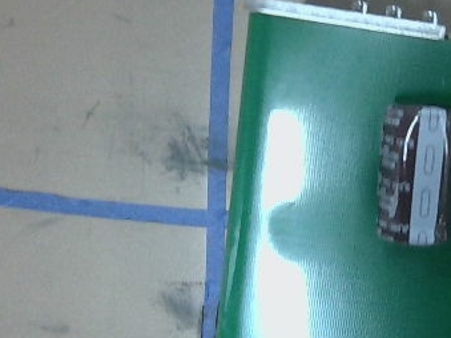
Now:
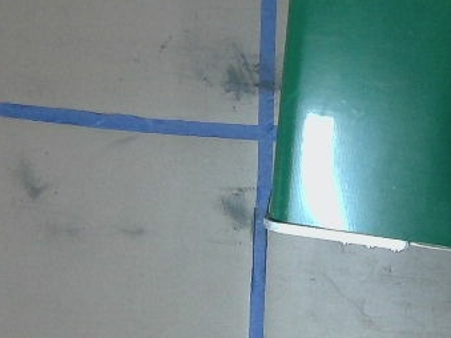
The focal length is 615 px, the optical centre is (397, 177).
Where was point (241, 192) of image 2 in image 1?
[186, 287]
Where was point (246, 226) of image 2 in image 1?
[193, 326]
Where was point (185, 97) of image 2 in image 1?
[117, 175]
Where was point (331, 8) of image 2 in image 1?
[295, 100]
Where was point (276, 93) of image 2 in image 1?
[228, 173]
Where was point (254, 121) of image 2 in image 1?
[202, 205]
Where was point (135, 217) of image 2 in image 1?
[57, 312]
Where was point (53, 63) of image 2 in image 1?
out of view
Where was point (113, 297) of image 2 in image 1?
out of view
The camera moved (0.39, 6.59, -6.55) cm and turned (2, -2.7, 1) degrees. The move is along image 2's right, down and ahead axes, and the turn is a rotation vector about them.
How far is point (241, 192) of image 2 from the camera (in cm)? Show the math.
In image 1: (186, 287)
Lens distortion: small
With the camera's turn undone = (186, 287) rotated by (-2, 2.7, -1) degrees = (219, 311)
Shift in y = 311 - 192 = 119 px
Pixels from centre = 311 - 177 = 134 px
Depth = (focal length * move down - pixels from centre * move ahead) / shift = (615 * 6.59 - 134 * (-6.55)) / 119 = (4052.85 - (-877.7)) / 119 = 4930.55 / 119 = 41.4 cm
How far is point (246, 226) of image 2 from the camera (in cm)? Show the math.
In image 1: (193, 326)
Lens distortion: small
With the camera's turn undone = (193, 326) rotated by (-2, 2.7, -1) degrees = (226, 350)
Shift in y = 350 - 226 = 124 px
Pixels from centre = 350 - 177 = 173 px
Depth = (focal length * move down - pixels from centre * move ahead) / shift = (615 * 6.59 - 173 * (-6.55)) / 124 = (4052.85 - (-1133.15)) / 124 = 5186 / 124 = 41.8 cm
